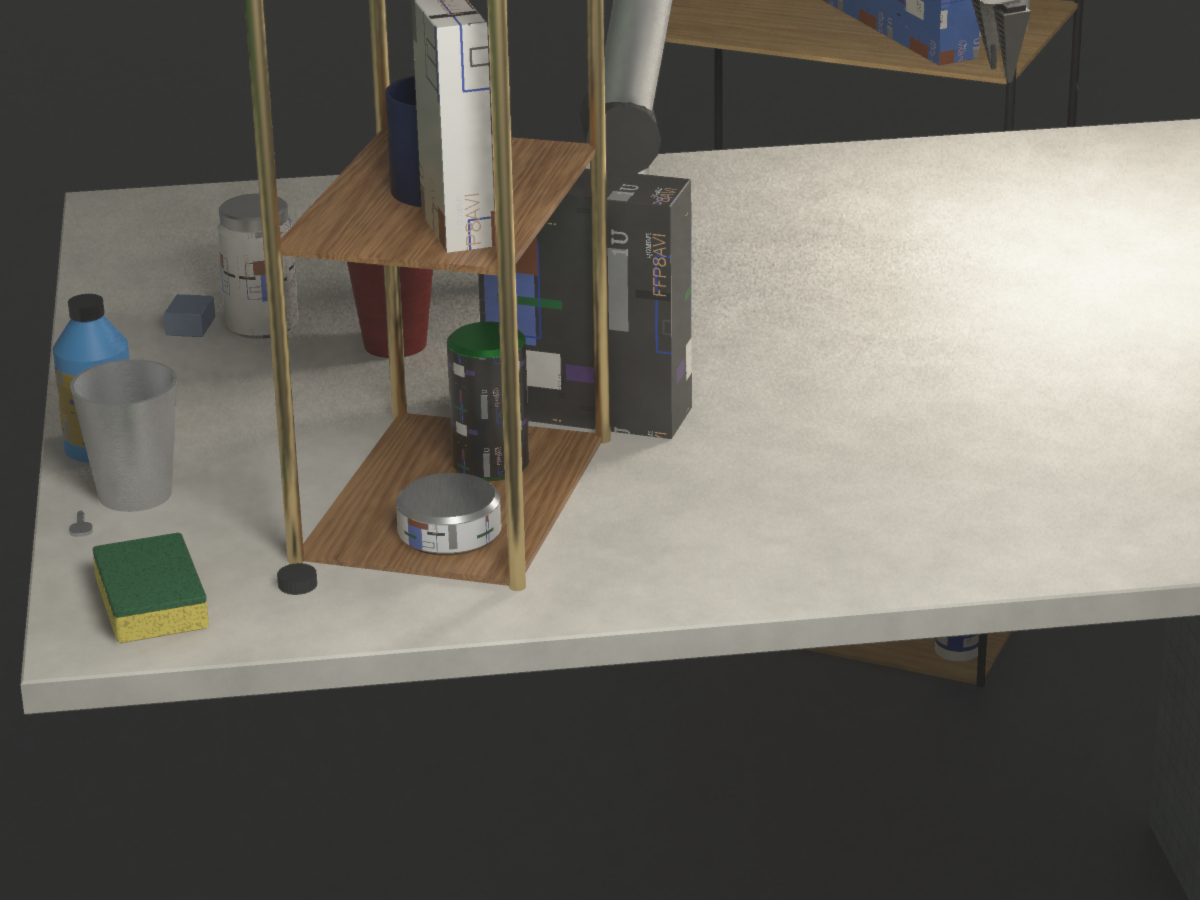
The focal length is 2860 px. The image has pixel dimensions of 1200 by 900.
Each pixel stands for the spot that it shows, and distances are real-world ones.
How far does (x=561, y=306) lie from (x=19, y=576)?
1.97 m

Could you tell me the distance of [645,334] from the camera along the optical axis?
2.46 metres

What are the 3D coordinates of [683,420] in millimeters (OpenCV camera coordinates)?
(74, -26, 2530)

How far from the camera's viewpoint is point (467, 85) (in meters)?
2.12

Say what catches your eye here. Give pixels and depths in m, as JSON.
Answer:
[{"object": "cup", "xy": [128, 430], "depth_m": 2.353}, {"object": "can", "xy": [448, 514], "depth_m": 2.299}]

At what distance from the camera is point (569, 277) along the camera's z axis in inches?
96.77

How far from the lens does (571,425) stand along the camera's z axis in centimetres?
252.3

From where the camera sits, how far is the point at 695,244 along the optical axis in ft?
9.46

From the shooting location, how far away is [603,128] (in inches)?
93.10

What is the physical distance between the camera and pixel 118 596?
2.21 meters

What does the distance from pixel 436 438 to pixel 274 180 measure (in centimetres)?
39.7

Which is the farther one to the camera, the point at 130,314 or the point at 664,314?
the point at 130,314

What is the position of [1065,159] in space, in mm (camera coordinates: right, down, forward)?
(499, -311, 3071)

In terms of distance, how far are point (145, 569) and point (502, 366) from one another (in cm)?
33.1

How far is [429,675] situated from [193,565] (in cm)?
21.2

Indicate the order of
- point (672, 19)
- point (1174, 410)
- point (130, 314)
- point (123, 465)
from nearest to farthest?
point (123, 465) → point (1174, 410) → point (130, 314) → point (672, 19)

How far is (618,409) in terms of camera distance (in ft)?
8.21

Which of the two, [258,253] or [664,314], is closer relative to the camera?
[664,314]
